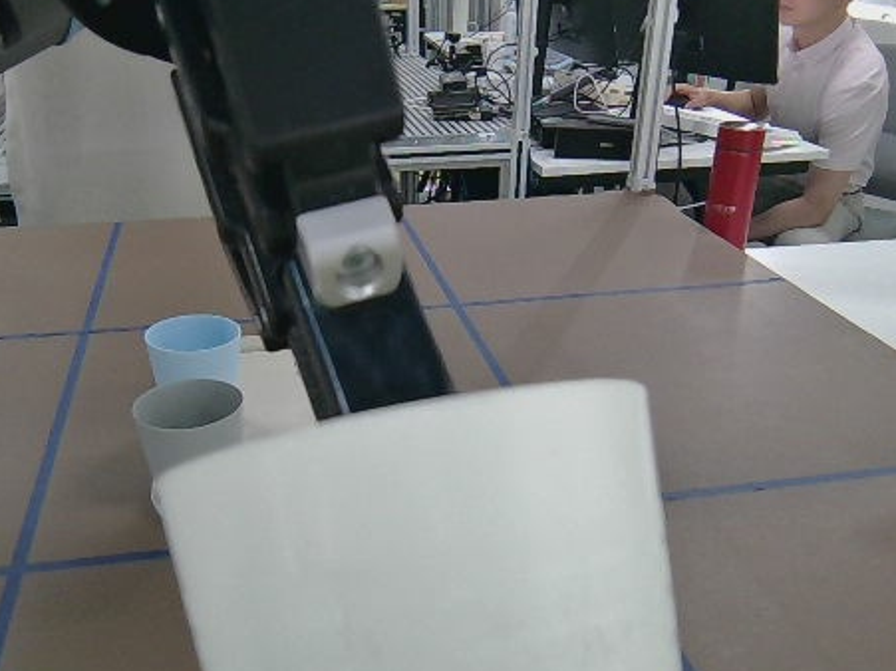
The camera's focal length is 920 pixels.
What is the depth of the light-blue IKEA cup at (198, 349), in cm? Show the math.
True size ≈ 7.1 cm
Edge pixels: (148, 349), (239, 349)
Size in pixels = 239 - 148 = 91 px
Depth = focal length × true size / size in pixels = 920 × 7.1 / 91 = 71.8 cm
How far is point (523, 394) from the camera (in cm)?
11.8
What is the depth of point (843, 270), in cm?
140.6
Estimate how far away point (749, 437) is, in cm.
76.7
